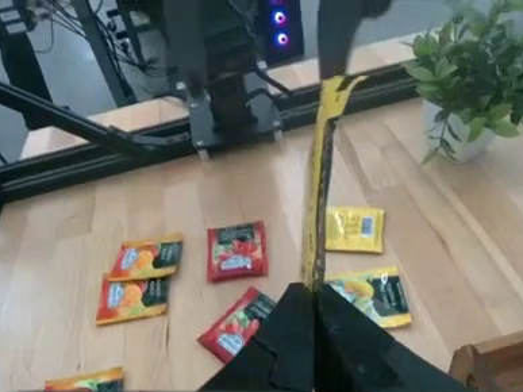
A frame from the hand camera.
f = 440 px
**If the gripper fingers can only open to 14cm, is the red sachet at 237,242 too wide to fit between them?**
No.

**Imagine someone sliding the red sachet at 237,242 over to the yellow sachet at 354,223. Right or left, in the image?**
Right.

